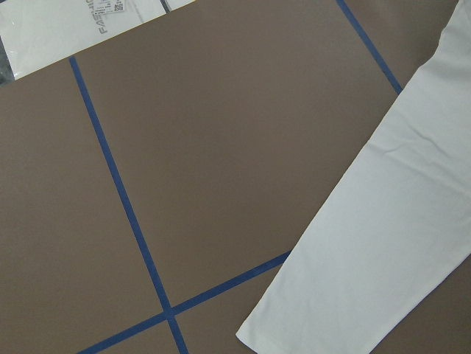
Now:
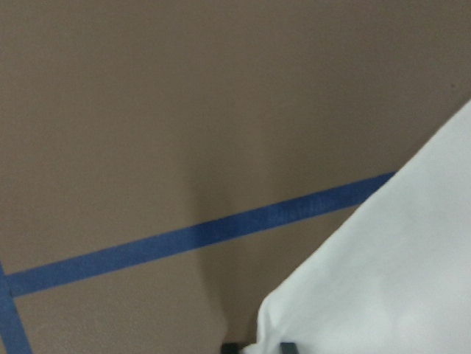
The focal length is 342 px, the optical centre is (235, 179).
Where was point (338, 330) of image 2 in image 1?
[287, 310]
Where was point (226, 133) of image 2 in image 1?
[234, 246]
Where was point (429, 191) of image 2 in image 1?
[308, 253]
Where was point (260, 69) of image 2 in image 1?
[241, 224]
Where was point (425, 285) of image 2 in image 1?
[316, 288]
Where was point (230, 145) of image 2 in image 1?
[236, 250]
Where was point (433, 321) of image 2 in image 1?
[324, 302]
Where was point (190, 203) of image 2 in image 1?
[227, 272]
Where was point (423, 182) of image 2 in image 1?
[305, 250]
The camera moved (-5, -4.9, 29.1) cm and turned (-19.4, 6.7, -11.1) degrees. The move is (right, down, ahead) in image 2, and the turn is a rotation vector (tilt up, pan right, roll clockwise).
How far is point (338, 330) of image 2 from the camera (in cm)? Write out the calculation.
Same point in image 1: (287, 310)
Lens distortion: small
Corrected for the turn = (287, 310) rotated by (19.4, -6.7, 11.1) degrees = (231, 191)
Parallax in y = 191 - 330 = -139 px
Pixels from centre = 191 - 179 = 12 px
Depth = (focal length * move down - pixels from centre * move ahead) / parallax = (342 * (-4.9) - 12 * 29.1) / (-139) = (-1675.8 - 349.2) / (-139) = -2025 / (-139) = 14.6 cm
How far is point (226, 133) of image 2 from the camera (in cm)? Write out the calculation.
Same point in image 1: (234, 246)
Lens distortion: small
Corrected for the turn = (234, 246) rotated by (19.4, -6.7, 11.1) degrees = (192, 124)
Parallax in x = 192 - 226 = -34 px
Pixels from centre = 192 - 235 = -43 px
Depth = (focal length * move right - pixels from centre * move ahead) / parallax = (342 * (-5) - (-43) * 29.1) / (-34) = (-1710 - (-1251.3)) / (-34) = -458.7 / (-34) = 13.5 cm
